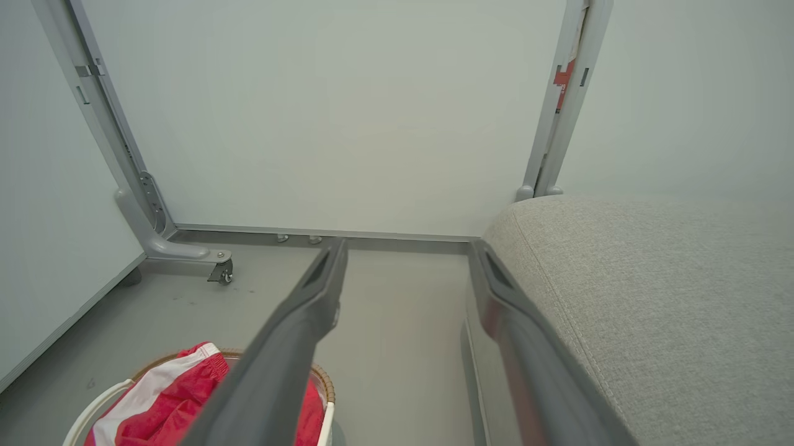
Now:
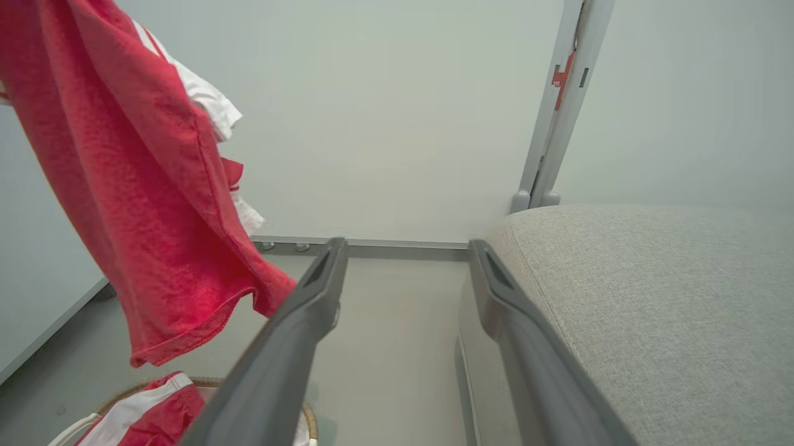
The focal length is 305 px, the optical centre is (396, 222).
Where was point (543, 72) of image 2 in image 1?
[545, 72]
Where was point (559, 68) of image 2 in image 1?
[561, 68]
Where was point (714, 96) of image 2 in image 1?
[711, 95]
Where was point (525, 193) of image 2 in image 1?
[528, 188]
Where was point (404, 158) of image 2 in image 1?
[413, 153]
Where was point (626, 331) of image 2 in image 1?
[615, 297]
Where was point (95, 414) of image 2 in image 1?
[130, 379]
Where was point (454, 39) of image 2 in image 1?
[462, 41]
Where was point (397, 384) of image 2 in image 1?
[405, 365]
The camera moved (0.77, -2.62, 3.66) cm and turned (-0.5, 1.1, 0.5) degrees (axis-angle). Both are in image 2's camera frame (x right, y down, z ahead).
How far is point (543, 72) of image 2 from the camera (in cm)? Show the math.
In image 1: (545, 72)
Lens distortion: small
With the camera's turn undone = (545, 72) rotated by (0.5, -1.1, -0.5) degrees = (537, 69)
Shift in x = 537 - 543 = -6 px, too small to triangulate
Estimated depth ≈ 58.1 cm
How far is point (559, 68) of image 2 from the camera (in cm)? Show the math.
In image 1: (561, 68)
Lens distortion: small
With the camera's turn undone = (561, 68) rotated by (0.5, -1.1, -0.5) degrees = (553, 65)
Shift in x = 553 - 559 = -6 px, too small to triangulate
Estimated depth ≈ 57.8 cm
